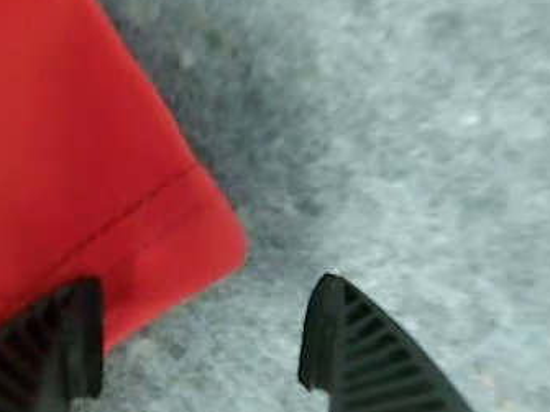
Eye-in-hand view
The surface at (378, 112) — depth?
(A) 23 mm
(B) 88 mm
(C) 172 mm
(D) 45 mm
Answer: C
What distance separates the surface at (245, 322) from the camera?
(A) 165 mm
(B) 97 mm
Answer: A
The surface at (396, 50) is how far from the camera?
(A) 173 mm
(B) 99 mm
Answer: A
